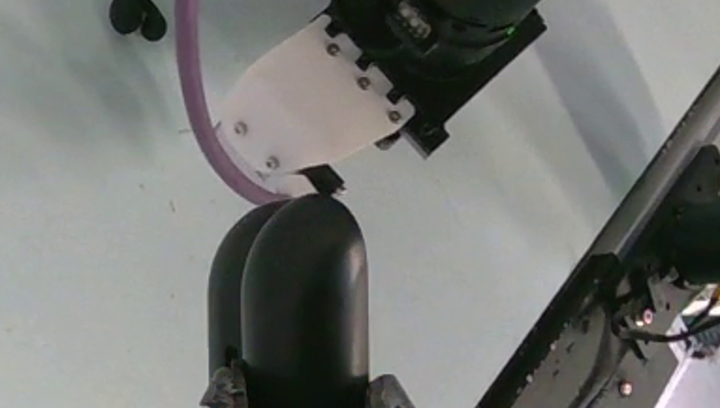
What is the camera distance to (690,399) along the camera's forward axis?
2.149ft

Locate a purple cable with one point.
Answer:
(192, 25)

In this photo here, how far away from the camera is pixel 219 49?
0.412 meters

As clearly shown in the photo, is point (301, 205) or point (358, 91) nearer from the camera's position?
point (301, 205)

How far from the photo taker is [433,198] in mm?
497

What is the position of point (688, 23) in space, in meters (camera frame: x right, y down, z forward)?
(0.275, -0.149, 0.707)

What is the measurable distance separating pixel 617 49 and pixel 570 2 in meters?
0.061

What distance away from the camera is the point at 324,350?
0.444 ft

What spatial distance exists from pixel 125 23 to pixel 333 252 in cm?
27.3

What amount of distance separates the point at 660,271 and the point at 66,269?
1.456ft

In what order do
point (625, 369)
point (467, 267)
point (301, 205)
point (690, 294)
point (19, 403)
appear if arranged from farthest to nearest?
point (690, 294)
point (625, 369)
point (467, 267)
point (19, 403)
point (301, 205)

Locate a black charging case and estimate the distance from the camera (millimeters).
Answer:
(305, 307), 136 millimeters

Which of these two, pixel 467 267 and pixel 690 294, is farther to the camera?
pixel 690 294

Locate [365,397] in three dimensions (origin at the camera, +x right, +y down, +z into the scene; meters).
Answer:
(0.001, 0.033, 0.133)

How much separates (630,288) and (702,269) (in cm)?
6.0

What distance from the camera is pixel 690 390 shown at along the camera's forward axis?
65.6 cm

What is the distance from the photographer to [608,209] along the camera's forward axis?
612 mm

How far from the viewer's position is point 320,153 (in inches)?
13.65

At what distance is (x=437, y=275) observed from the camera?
1.612ft
